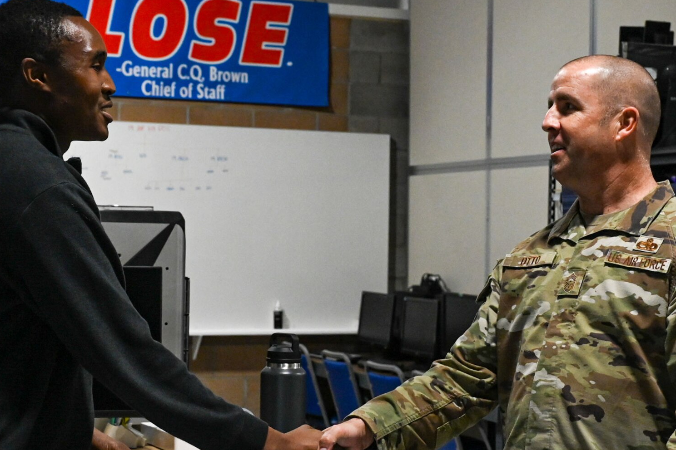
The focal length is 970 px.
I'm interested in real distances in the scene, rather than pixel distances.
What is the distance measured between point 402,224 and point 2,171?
5.56 metres

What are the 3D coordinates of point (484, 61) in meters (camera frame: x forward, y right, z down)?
(6.04, 0.92, -1.02)

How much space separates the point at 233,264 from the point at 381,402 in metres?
4.33

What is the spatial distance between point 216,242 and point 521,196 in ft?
6.65

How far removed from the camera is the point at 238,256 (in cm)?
643

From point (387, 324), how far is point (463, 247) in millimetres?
696

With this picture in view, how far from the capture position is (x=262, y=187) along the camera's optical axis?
6.48m

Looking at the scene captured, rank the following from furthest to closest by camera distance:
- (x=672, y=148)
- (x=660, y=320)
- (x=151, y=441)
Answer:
(x=672, y=148) > (x=151, y=441) > (x=660, y=320)

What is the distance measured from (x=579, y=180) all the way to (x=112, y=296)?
39.5 inches

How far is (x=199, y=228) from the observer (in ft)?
20.8

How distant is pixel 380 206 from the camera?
268 inches

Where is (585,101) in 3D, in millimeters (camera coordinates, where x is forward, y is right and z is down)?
(1991, 507, -254)

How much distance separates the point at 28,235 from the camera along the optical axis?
148 centimetres

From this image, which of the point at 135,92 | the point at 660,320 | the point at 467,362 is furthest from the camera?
the point at 135,92

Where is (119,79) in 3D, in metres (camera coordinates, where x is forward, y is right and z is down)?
(6.29, -1.42, -0.95)

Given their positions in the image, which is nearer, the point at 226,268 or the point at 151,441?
the point at 151,441

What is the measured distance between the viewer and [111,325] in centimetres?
155

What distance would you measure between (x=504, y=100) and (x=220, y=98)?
1928 mm

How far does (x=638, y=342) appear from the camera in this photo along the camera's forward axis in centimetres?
182

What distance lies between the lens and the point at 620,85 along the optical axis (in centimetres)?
198

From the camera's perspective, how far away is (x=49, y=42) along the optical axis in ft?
5.35

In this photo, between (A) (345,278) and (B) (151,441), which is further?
(A) (345,278)
